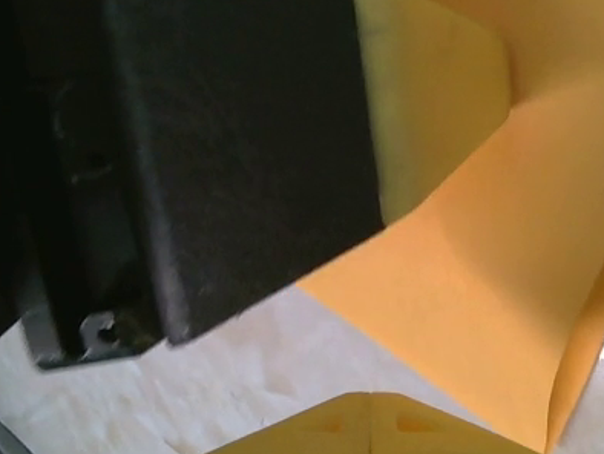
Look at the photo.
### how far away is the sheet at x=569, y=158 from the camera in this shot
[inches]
3.8

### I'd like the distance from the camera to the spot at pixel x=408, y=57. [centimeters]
7.8

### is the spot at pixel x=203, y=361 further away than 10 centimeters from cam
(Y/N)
Y.

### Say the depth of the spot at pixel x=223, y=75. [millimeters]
66

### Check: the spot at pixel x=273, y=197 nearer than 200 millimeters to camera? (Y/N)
Y.

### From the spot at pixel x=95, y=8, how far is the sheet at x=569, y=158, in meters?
0.075

